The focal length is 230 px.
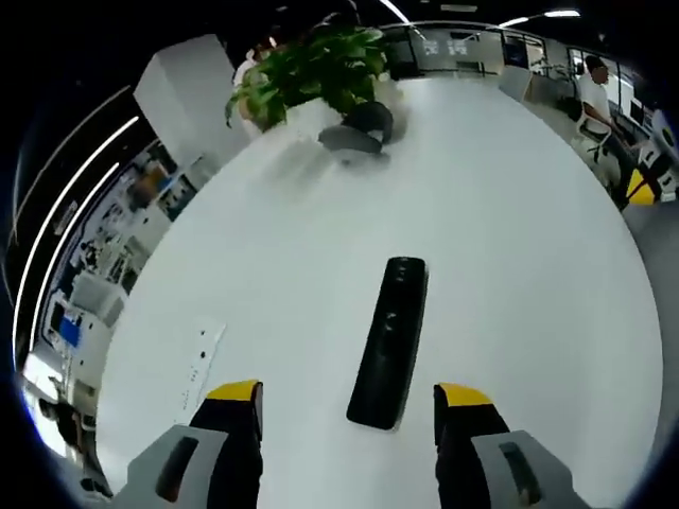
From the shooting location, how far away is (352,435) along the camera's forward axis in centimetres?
14.4

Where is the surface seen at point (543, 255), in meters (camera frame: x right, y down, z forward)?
(0.203, -0.017, 0.171)

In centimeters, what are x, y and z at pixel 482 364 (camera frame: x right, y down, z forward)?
(10.4, 7.3, 14.5)

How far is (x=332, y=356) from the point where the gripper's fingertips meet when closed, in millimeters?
70

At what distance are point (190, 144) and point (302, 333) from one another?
2.989m

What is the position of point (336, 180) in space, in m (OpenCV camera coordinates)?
(-0.023, -0.150, 0.350)

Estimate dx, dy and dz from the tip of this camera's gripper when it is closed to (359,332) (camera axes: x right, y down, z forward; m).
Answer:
(0.010, 0.004, 0.070)

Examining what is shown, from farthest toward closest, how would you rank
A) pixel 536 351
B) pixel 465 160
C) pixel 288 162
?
pixel 288 162 > pixel 465 160 > pixel 536 351

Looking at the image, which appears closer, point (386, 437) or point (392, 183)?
point (386, 437)

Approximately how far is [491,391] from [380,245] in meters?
0.183

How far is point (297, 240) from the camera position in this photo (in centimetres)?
29.2

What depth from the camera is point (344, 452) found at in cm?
13.7

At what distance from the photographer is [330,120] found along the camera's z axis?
1.304 ft

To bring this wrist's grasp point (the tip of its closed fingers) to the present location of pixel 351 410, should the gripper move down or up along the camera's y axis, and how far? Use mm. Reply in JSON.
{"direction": "down", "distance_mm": 56}

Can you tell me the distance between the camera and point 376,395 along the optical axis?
0.491 feet

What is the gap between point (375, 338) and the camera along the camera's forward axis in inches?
6.96

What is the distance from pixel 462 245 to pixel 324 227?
0.172m

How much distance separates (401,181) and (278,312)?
9.43 inches

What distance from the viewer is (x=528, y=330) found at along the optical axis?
0.468 ft

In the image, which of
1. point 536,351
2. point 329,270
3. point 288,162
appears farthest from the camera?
point 288,162

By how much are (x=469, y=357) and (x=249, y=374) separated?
8.25 inches

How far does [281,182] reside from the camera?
415 mm

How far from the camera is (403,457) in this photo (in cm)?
12.3

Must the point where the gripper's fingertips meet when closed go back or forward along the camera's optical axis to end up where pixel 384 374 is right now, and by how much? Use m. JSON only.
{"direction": "forward", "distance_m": 0.033}

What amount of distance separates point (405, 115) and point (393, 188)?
0.349 metres

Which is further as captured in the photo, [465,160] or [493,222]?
[465,160]

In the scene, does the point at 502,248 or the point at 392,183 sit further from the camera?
the point at 392,183
